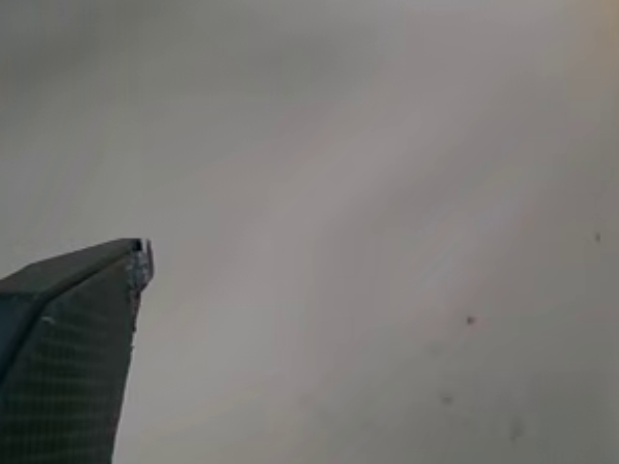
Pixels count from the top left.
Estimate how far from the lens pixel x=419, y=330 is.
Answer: about 231 millimeters
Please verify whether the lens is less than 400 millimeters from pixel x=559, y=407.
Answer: yep
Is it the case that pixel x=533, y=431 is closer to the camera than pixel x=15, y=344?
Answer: nope
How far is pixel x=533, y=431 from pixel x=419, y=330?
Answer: about 42 millimeters
